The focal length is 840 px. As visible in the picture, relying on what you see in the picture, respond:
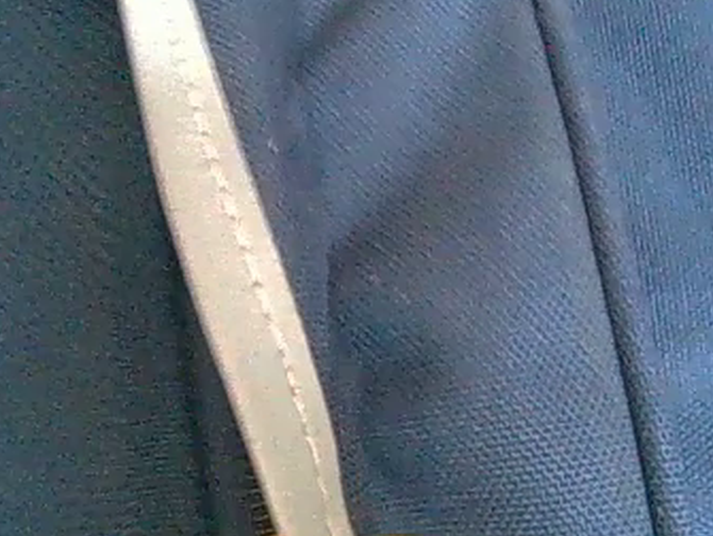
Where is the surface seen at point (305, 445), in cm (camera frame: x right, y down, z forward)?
(-0.5, 1.7, 7.9)

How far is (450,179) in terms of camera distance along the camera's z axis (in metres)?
0.115

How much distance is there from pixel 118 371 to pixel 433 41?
0.206 feet

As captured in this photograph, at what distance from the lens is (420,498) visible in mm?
107

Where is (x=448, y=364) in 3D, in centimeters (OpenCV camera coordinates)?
(1.2, 1.3, 10.9)

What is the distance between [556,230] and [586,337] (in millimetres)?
15

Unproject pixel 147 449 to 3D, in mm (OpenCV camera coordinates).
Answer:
(-27, 23, 107)

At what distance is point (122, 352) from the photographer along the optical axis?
0.109m

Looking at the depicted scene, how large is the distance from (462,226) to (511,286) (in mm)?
10

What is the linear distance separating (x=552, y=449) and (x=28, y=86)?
0.286 feet

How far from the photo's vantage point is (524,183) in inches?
4.58

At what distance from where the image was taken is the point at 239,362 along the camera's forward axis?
0.079 meters

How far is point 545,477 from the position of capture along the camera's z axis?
0.107m

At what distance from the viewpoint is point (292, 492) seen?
0.078 m

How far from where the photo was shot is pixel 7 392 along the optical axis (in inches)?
4.25

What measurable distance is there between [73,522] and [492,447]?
54 mm

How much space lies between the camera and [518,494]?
0.107 m

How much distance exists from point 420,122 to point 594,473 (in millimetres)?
52
